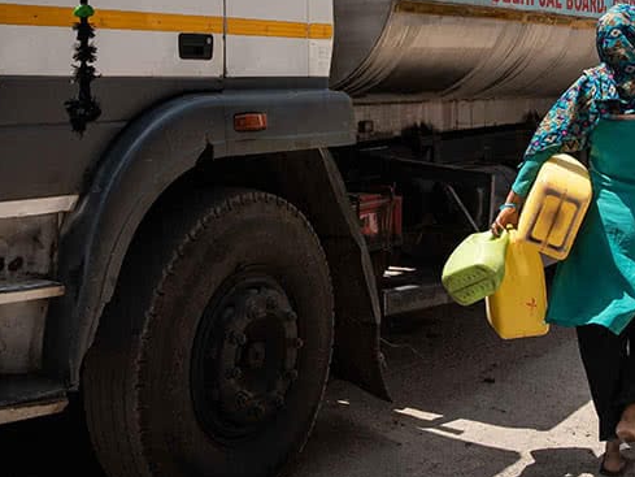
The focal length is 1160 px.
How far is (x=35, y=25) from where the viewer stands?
3249 mm

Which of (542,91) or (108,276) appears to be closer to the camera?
(108,276)

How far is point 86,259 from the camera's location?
3281mm

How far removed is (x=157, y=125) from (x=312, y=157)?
85 cm

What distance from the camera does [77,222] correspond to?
3.34 m

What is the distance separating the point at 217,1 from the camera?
384 cm

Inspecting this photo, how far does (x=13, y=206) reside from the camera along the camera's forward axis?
3235mm

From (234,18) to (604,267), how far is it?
1556 millimetres

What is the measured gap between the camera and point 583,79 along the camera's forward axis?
4.10 meters

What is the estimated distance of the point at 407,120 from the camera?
5784 millimetres

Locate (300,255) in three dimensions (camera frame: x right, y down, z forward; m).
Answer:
(-0.06, 0.06, 4.14)

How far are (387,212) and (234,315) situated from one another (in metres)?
1.62

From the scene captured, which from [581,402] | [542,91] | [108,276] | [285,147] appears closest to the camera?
[108,276]

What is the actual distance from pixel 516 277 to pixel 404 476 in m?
0.90

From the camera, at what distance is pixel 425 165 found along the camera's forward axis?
573 cm

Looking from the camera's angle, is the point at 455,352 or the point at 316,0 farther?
the point at 455,352

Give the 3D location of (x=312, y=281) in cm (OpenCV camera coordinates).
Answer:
(-2, 15, 419)

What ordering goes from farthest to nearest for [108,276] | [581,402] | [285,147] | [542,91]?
[542,91], [581,402], [285,147], [108,276]

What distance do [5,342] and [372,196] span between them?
2177 millimetres

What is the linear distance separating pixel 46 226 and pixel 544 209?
1.69 m

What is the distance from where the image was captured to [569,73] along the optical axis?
6860mm

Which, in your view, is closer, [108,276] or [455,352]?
[108,276]

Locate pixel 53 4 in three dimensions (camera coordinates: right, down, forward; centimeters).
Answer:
(-74, -66, 330)
